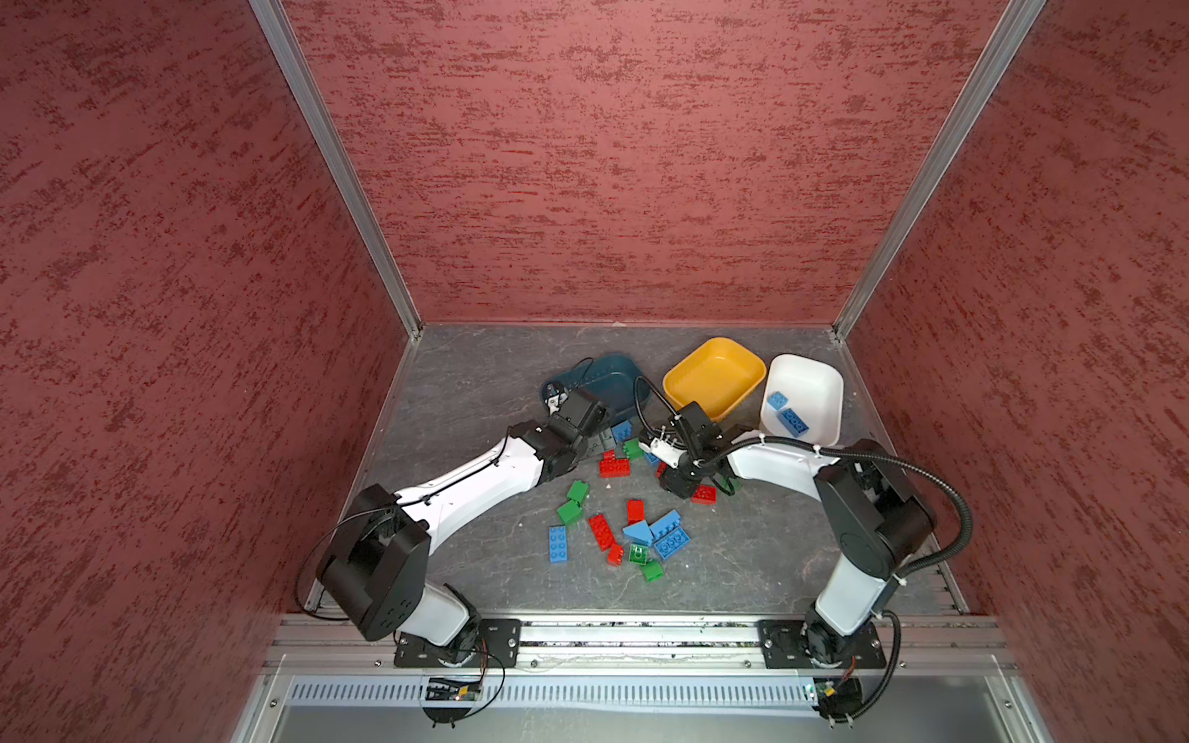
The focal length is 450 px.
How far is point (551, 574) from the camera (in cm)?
83.6
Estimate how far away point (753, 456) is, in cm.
63.9
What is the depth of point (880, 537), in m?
0.476
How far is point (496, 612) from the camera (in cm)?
80.8
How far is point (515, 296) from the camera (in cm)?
119.6
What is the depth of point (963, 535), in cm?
44.7
